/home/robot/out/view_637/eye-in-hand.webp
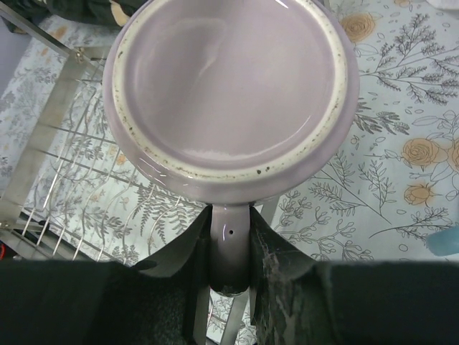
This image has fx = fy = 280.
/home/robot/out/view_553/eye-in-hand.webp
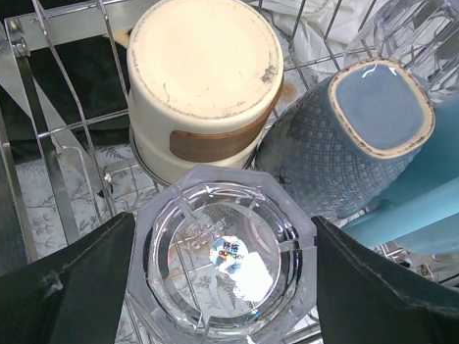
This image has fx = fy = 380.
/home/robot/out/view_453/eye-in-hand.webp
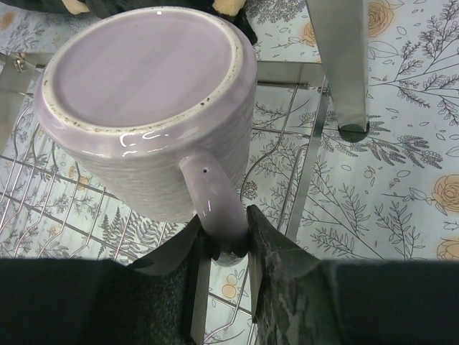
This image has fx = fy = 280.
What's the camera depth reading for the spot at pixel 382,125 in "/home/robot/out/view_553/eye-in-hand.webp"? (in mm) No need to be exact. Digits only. 152
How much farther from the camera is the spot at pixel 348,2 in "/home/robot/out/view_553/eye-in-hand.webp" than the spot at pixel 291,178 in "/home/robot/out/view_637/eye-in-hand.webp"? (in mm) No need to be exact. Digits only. 538
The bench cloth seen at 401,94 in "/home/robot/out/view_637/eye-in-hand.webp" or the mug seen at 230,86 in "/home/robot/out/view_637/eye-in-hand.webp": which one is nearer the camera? mug
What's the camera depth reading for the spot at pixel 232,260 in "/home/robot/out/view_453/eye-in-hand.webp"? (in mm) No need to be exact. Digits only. 122
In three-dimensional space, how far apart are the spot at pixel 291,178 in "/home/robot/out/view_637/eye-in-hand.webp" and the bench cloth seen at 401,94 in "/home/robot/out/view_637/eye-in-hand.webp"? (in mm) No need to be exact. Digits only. 238
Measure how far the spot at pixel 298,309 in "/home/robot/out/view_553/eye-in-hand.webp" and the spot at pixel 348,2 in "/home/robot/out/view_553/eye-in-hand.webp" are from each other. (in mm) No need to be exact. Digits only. 630
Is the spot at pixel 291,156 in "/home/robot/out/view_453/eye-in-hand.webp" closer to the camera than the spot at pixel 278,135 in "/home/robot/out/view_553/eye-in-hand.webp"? No
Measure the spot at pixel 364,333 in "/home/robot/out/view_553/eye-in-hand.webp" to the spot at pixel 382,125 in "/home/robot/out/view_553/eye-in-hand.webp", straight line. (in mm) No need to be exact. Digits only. 91
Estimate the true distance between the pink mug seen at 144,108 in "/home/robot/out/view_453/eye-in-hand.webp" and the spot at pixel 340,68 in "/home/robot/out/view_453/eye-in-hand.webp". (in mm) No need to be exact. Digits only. 97
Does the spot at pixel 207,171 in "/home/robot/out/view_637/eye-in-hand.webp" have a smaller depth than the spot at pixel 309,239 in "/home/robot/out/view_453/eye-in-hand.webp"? Yes
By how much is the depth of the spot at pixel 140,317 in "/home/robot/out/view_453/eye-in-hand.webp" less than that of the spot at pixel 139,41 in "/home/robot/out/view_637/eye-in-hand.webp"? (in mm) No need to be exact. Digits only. 61
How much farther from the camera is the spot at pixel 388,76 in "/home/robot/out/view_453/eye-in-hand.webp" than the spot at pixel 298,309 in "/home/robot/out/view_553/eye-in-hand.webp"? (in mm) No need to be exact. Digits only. 92
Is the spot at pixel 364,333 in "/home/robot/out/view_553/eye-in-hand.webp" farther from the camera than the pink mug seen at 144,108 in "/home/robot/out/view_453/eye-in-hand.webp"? No
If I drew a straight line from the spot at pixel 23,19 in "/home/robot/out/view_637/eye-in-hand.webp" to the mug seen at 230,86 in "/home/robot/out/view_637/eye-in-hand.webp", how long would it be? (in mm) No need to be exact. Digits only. 406
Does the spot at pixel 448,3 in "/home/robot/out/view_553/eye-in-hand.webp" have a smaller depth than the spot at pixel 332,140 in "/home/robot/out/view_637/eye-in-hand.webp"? No
